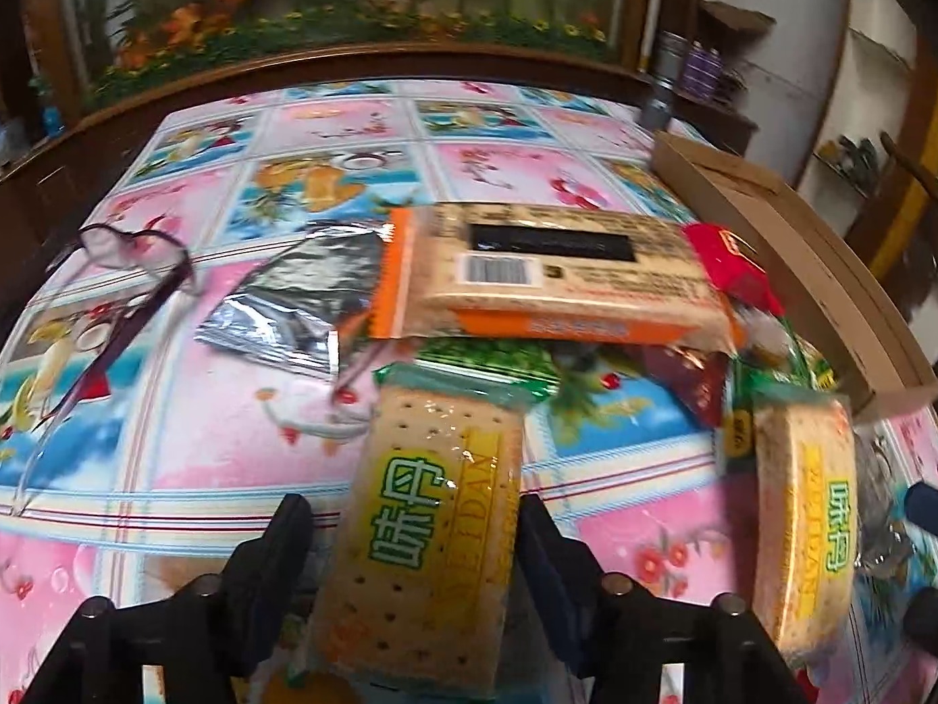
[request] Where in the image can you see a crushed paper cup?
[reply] Crushed paper cup not found
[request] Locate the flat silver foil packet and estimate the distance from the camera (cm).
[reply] (x=306, y=303), 15.3 cm
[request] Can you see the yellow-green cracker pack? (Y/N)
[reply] Y
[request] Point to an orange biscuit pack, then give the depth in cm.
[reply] (x=556, y=276), 12.3 cm
